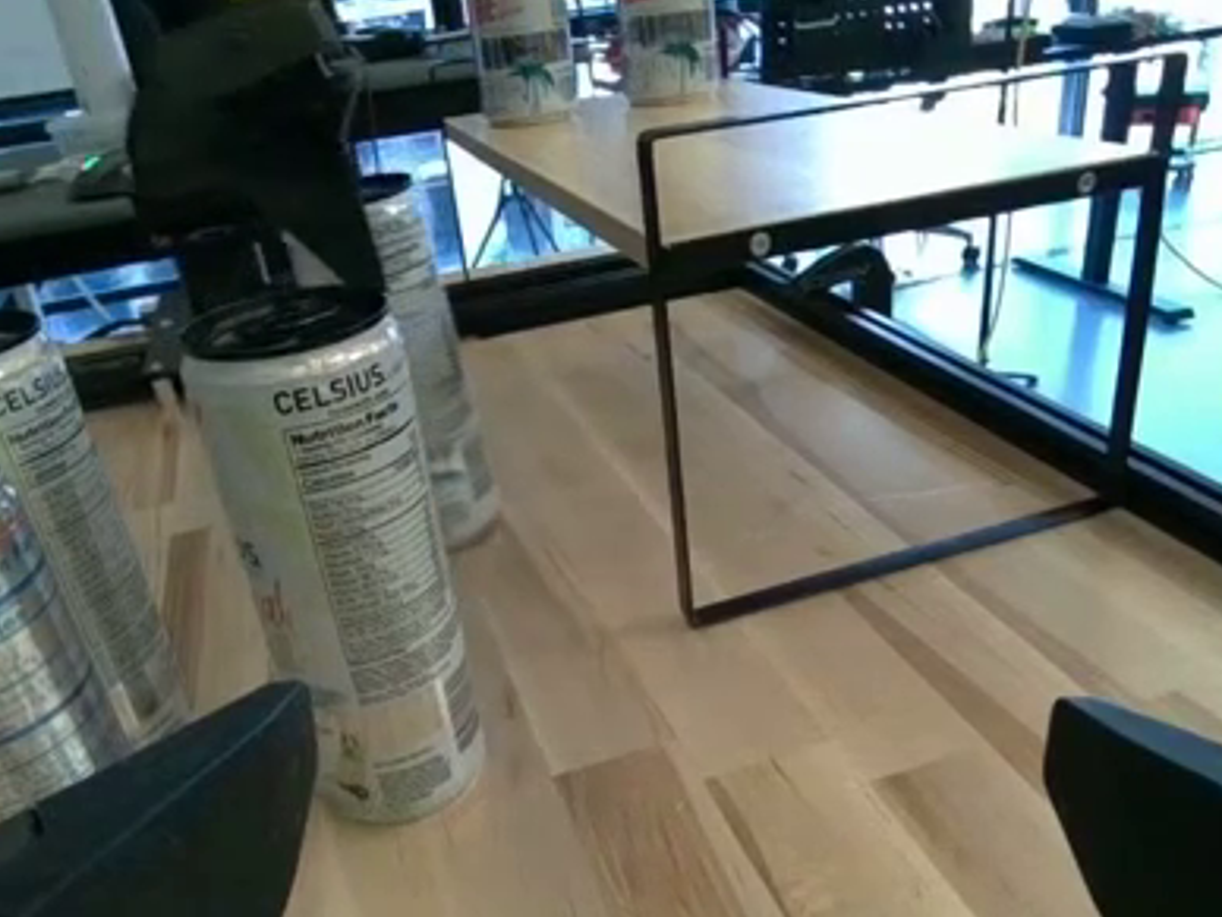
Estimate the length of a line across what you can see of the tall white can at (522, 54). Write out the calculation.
True size ≈ 5.1 cm
Opposite edges: (479, 60), (567, 49)
Size in the image = √((567 − 479)² + (60 − 49)²) = 89 px
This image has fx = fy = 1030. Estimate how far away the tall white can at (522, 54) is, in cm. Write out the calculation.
Distance = focal length × true size ÷ size in the image = 1030 × 5.1 ÷ 89 = 59.0 cm
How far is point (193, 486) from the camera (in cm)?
55.9
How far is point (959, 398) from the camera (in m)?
0.543
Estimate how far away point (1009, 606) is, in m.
0.388
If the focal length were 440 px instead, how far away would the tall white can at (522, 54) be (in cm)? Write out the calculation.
Distance = focal length × true size ÷ size in the image = 440 × 5.1 ÷ 89 = 25.2 cm
